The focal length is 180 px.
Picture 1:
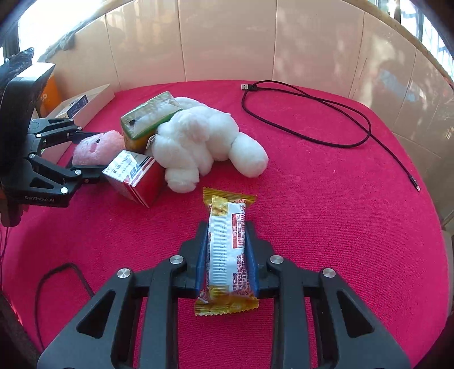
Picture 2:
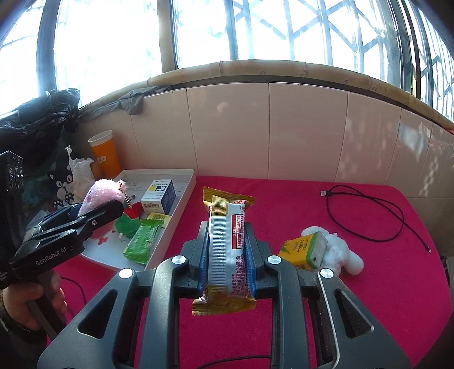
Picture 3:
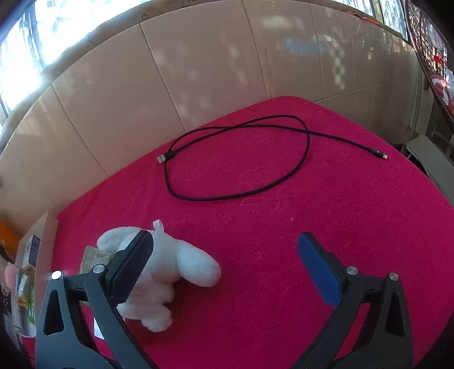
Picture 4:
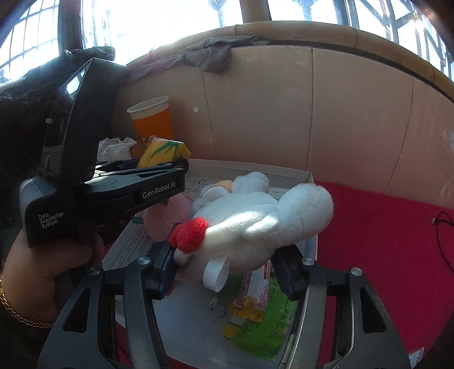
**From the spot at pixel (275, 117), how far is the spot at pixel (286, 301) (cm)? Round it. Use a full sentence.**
The segment joining the spot at pixel (275, 117) and the spot at pixel (286, 301) has a length of 28 centimetres.

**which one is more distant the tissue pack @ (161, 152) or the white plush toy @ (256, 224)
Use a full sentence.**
Between the tissue pack @ (161, 152) and the white plush toy @ (256, 224), the greater distance from the camera belongs to the tissue pack.

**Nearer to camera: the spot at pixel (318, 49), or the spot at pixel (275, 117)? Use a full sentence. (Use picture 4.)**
Depth-wise, of the spot at pixel (318, 49) and the spot at pixel (275, 117), the nearer is the spot at pixel (318, 49).

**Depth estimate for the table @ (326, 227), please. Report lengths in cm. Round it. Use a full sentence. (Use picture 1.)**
Relative to the camera, the table @ (326, 227) sits at a depth of 12 centimetres.

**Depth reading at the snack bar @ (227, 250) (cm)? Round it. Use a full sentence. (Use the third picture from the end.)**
The snack bar @ (227, 250) appears at a camera distance of 9 centimetres.

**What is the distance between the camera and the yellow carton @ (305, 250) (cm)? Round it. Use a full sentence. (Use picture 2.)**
The camera sees the yellow carton @ (305, 250) at a depth of 20 centimetres.

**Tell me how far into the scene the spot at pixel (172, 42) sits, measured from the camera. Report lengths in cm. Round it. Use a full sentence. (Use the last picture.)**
The distance from the camera to the spot at pixel (172, 42) is 27 centimetres.

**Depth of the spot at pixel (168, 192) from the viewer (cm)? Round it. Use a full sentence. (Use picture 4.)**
The distance between the lens and the spot at pixel (168, 192) is 12 centimetres.

